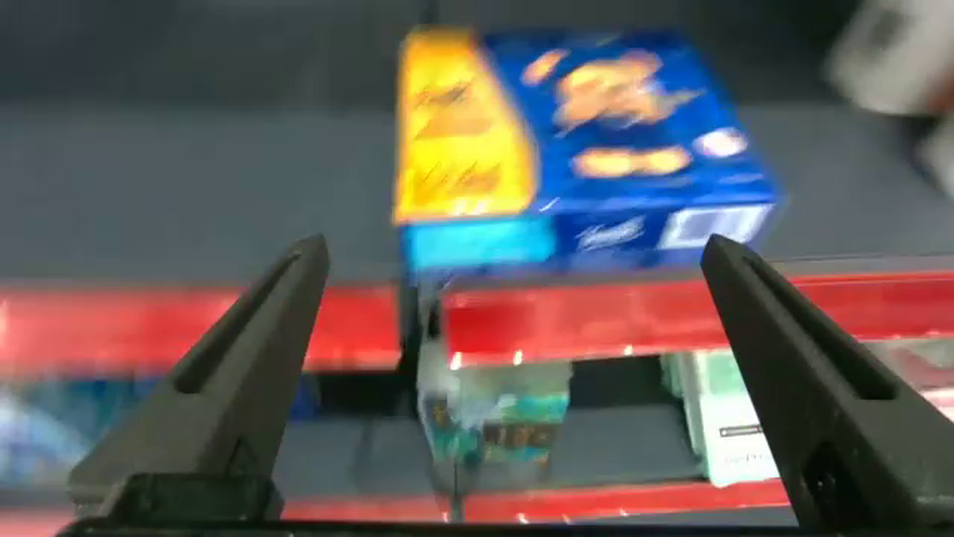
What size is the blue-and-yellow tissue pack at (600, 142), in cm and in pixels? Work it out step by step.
Actual size: about 15.4 cm
Edges: (397, 157), (745, 133)
Apparent size = sqrt((745 - 397)^2 + (157 - 133)^2) = 349 px
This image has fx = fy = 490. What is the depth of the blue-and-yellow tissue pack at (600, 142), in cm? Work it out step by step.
Distance = focal length * actual size / apparent size = 490 * 15.4 / 349 = 21.6 cm
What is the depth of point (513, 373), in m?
0.43
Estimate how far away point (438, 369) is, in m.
0.43
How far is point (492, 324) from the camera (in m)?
0.23
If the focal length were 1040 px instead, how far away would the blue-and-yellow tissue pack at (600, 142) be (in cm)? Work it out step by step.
Distance = focal length * actual size / apparent size = 1040 * 15.4 / 349 = 45.9 cm
